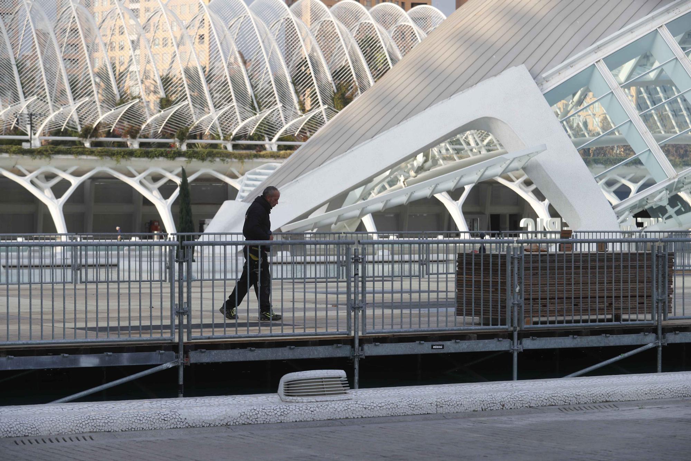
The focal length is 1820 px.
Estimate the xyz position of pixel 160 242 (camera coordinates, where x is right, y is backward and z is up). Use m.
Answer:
(-1.79, -17.59, -0.12)

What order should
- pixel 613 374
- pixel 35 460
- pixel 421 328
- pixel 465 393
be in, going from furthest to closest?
pixel 613 374 > pixel 421 328 > pixel 465 393 > pixel 35 460

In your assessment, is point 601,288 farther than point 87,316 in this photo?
Yes

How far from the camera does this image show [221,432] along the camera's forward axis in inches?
511

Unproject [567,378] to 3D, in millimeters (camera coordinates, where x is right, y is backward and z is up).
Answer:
(2066, -16906, -1374)

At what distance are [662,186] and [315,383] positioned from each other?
105 feet

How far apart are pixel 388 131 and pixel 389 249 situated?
26863 millimetres

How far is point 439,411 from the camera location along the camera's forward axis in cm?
1441

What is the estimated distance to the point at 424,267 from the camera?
19.2 metres

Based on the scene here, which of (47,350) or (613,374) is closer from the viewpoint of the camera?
(47,350)

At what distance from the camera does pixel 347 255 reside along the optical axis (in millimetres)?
17531

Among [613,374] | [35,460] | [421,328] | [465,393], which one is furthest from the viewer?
[613,374]

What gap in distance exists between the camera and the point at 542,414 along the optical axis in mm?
14375

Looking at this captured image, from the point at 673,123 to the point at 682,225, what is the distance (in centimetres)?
383

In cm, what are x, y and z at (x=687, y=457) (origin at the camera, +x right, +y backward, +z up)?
(210, -1116, -139)

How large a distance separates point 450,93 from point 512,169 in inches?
124

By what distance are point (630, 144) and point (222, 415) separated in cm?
3450

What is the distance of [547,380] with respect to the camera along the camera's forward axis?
52.7 ft

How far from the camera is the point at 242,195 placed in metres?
55.1

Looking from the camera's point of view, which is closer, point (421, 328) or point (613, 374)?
point (421, 328)

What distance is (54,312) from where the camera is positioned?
18109 millimetres

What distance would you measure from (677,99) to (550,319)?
33061mm

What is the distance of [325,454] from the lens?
449 inches
